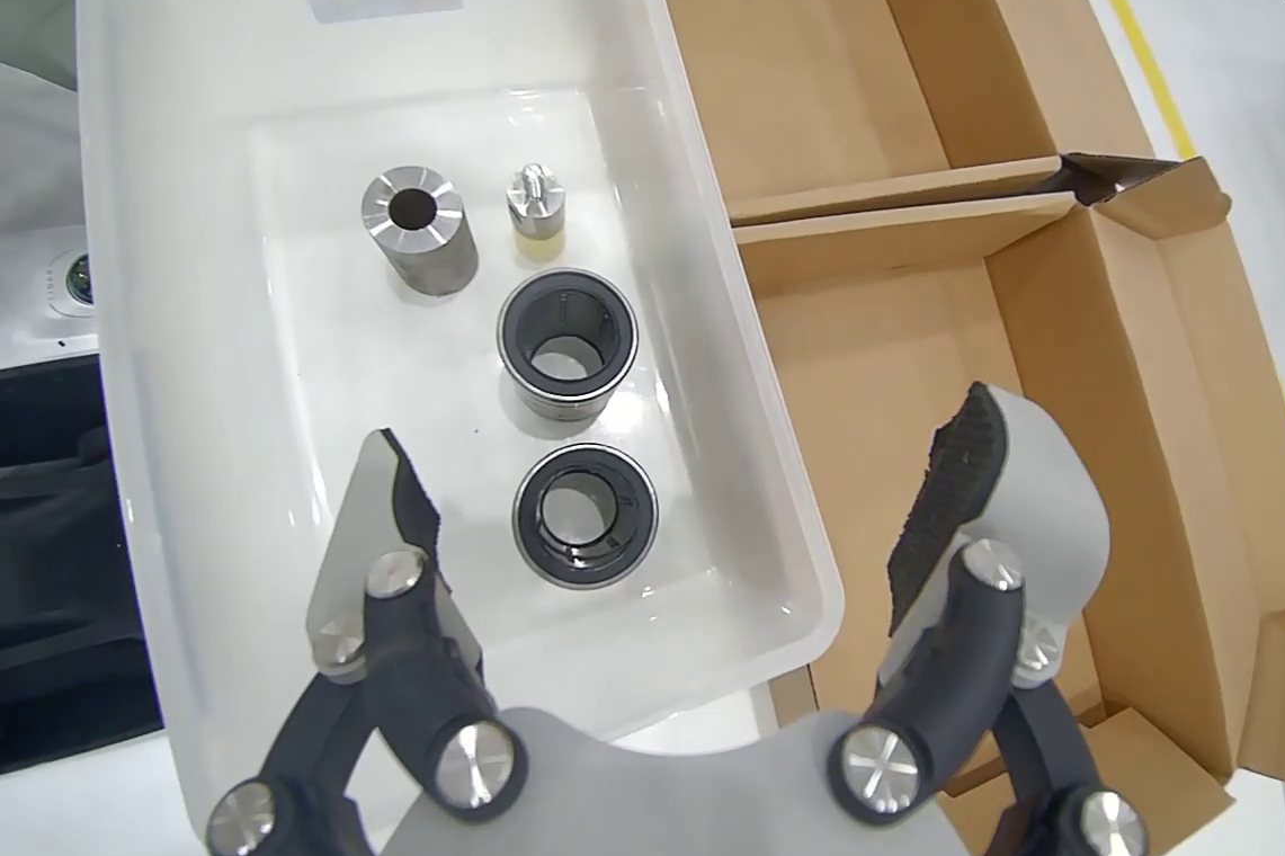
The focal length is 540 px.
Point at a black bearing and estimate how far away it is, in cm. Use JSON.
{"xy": [563, 565], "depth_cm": 19.2}
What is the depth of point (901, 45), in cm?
35.1
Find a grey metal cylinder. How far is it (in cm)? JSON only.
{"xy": [412, 210], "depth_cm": 21.7}
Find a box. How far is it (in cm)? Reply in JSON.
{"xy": [898, 61], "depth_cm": 34.8}
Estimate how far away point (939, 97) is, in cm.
33.9
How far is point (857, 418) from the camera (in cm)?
30.2
